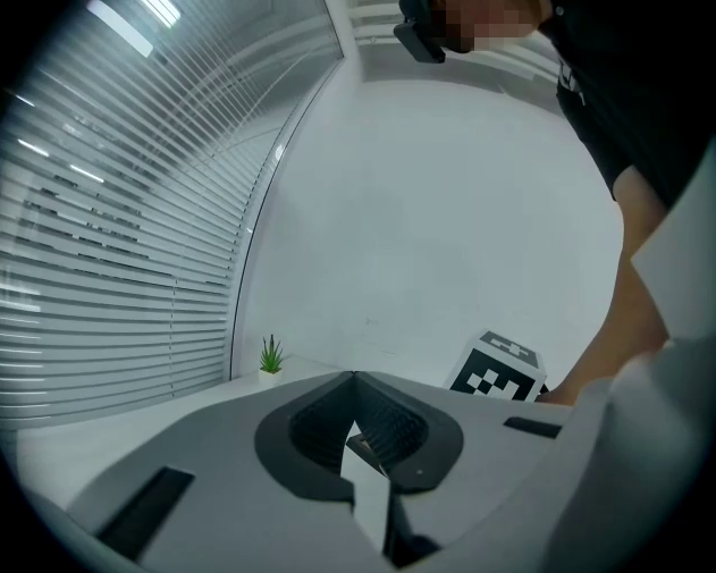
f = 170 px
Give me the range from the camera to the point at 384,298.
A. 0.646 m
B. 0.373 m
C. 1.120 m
A.
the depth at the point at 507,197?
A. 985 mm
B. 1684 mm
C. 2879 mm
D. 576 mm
D.
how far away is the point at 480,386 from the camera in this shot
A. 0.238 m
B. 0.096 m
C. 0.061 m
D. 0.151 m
B.
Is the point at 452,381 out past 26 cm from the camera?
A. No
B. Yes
A.
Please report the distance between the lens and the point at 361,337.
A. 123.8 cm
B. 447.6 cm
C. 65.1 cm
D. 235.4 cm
C.
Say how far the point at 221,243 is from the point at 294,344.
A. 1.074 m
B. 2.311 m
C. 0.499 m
C.
